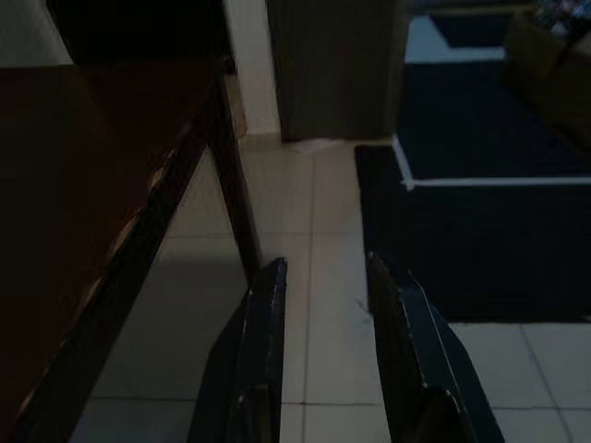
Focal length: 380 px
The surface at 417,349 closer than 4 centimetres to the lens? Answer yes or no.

No

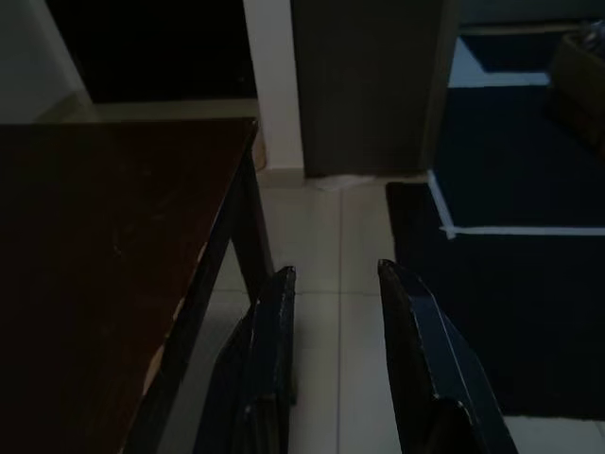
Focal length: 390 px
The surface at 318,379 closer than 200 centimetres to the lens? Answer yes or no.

Yes

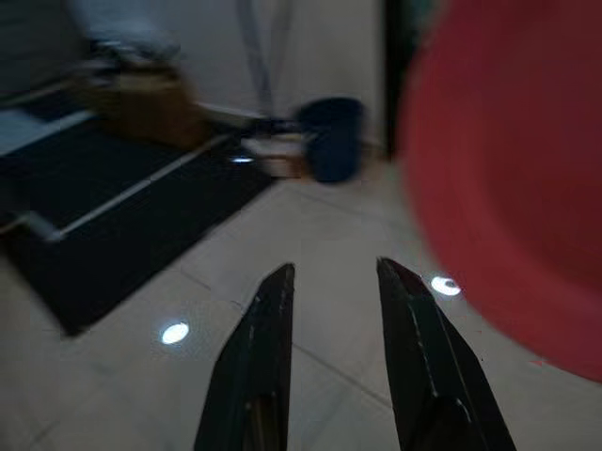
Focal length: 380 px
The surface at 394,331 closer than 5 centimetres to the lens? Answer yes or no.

No

